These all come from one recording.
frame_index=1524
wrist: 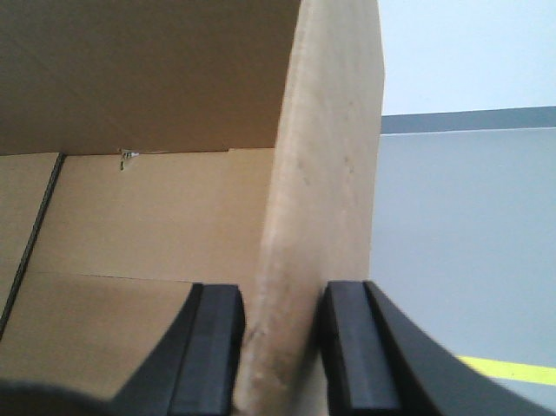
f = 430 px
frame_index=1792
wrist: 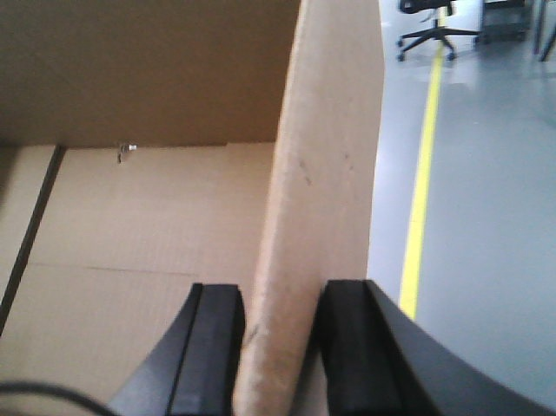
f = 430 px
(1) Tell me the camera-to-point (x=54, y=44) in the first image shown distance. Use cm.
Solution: 26.9 centimeters
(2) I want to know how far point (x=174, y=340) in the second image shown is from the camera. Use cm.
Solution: 8.8 centimeters
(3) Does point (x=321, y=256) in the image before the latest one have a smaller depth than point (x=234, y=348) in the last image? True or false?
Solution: false
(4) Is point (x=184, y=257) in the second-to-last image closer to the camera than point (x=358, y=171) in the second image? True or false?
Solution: false
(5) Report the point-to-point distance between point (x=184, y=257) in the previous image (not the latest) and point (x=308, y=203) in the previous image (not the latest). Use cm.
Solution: 26.5 centimeters
